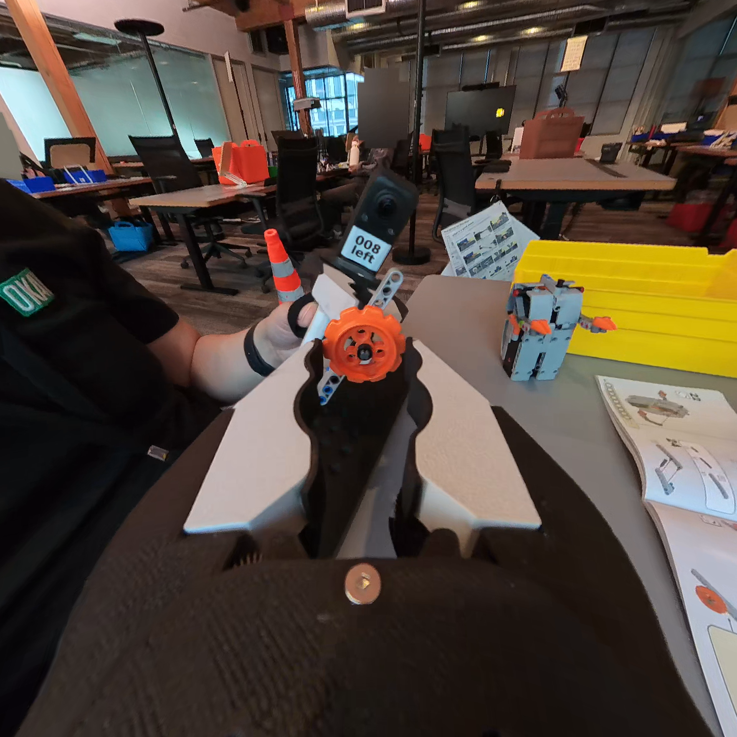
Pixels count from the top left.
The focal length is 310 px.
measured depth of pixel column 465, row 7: 490 centimetres
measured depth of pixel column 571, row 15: 498 centimetres
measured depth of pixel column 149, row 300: 36 centimetres
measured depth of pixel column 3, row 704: 18 centimetres
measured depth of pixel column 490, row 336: 49 centimetres
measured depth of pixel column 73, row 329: 26 centimetres
